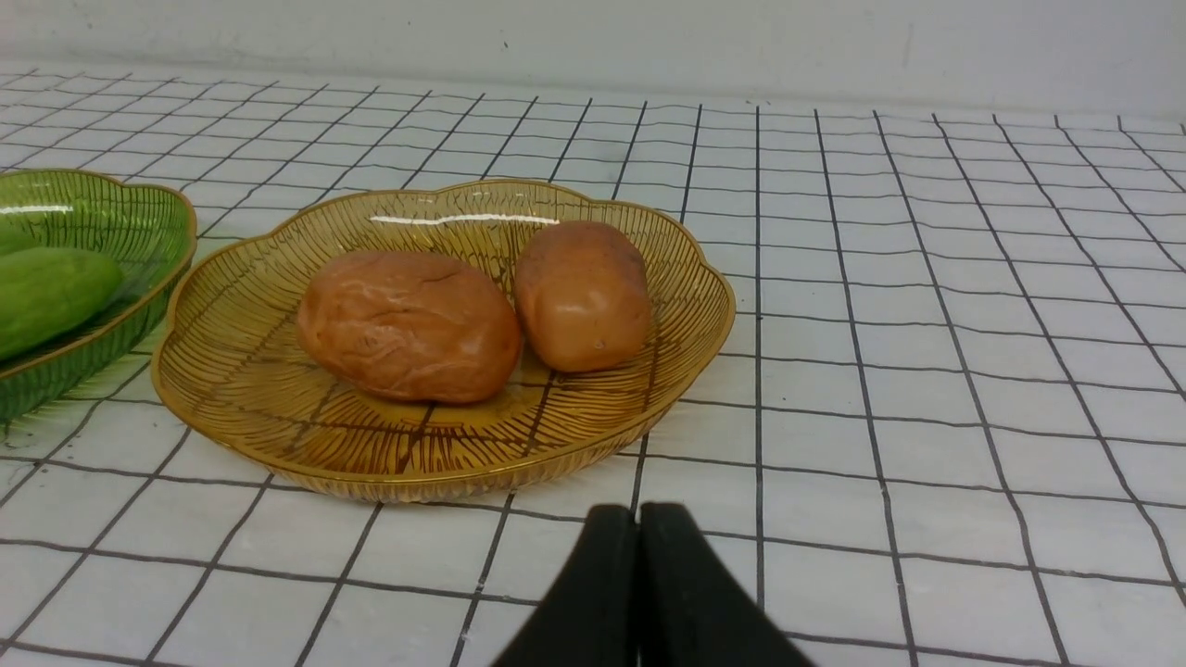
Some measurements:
Question: how wide the potato @ 410,330 is? Answer in a sentence.
Answer: For the potato @ 410,330, the width is 6 cm.

Question: Give me a length estimate for the potato @ 410,330. Answer in a sentence.
Answer: Taking its longest dimension, the potato @ 410,330 measures about 9 cm.

Question: Which is farther away in this picture, the green plate @ 84,211 or the cucumber @ 59,281? Answer in a sentence.
Answer: Of the green plate @ 84,211 and the cucumber @ 59,281, the more remote from the camera is the green plate.

